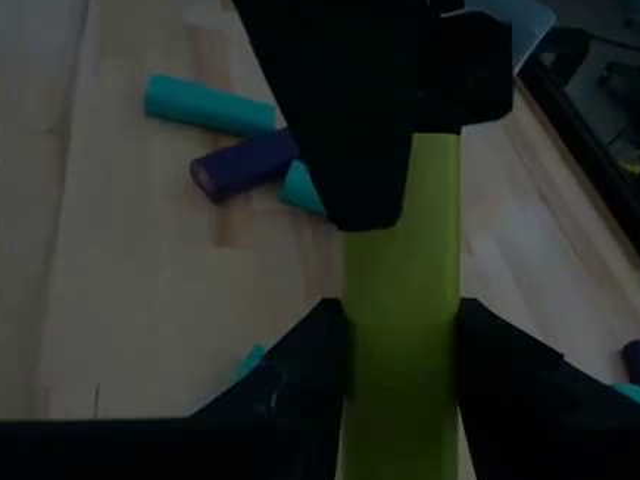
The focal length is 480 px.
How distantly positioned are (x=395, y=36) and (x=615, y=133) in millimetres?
2722

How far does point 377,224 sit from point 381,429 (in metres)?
0.042

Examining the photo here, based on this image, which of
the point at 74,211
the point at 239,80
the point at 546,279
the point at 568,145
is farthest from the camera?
the point at 568,145

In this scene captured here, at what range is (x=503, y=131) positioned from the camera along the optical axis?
1.294 ft

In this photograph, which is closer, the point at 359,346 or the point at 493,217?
the point at 359,346

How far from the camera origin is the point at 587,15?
331.3 centimetres

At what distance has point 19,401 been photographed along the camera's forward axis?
0.591 ft

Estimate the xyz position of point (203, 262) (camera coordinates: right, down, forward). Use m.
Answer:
(-0.056, 0.011, 0.237)

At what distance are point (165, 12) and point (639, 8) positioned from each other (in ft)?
15.232

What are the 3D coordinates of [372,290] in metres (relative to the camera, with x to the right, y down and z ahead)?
(0.011, 0.010, 0.094)

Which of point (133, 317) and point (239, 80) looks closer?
point (133, 317)

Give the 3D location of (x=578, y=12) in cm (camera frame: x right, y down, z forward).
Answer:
(187.5, -164.6, 330.3)

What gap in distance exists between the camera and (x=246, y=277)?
0.239 metres

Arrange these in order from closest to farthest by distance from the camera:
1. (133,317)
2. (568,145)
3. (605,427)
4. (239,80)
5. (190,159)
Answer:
1. (605,427)
2. (133,317)
3. (190,159)
4. (239,80)
5. (568,145)

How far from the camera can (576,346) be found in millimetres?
273

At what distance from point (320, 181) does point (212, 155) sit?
193 millimetres

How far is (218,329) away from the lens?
21.9 cm

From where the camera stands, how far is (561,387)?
2.47 inches

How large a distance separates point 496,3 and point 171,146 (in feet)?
1.129

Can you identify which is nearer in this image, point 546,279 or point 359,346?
point 359,346

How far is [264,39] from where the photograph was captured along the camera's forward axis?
8.0 cm

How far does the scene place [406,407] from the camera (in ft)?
0.310

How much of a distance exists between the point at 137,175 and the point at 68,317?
0.086 meters
